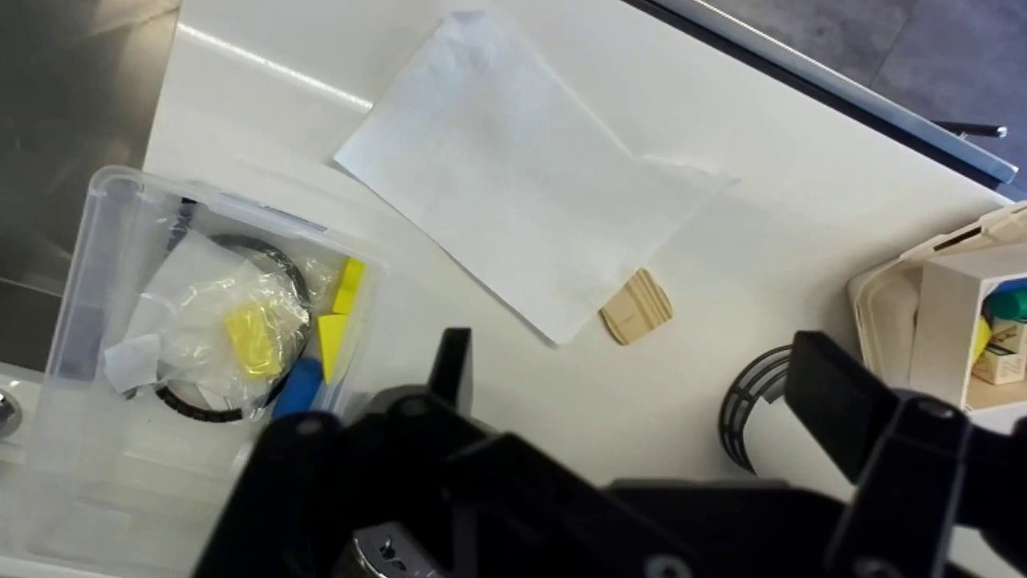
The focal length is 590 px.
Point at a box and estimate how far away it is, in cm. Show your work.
Location: (964, 275)
Opposite edges: (968, 252), (968, 391)
Size in the image = 391 - 252 = 139 px
Actual size ~ 12.3 cm
Depth = focal length * actual size / size in the image = 590 * 12.3 / 139 = 52.2 cm
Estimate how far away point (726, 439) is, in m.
0.649
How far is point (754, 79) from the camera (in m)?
0.523
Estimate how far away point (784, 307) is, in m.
0.615
